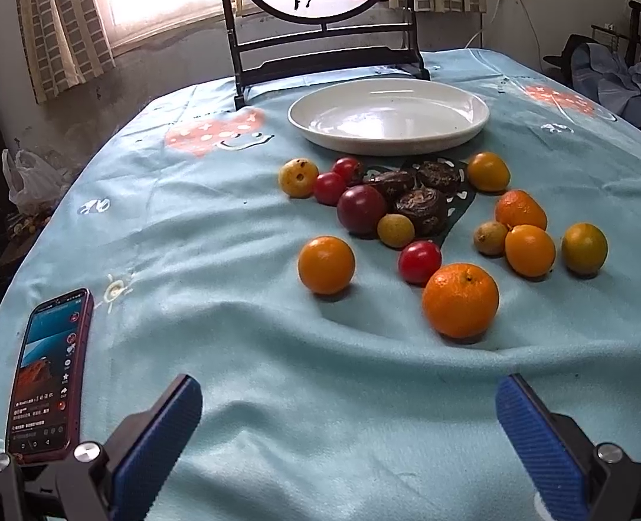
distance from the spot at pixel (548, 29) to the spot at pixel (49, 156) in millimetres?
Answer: It comes to 2174 mm.
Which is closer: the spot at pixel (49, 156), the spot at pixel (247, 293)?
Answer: That would be the spot at pixel (247, 293).
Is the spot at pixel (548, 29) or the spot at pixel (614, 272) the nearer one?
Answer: It's the spot at pixel (614, 272).
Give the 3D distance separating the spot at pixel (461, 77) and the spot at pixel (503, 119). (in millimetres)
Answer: Close to 222 mm.
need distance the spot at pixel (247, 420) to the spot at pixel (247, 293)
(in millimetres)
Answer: Looks like 99 mm.
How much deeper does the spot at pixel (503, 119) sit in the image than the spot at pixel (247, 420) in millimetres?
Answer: The gap is 244 mm.
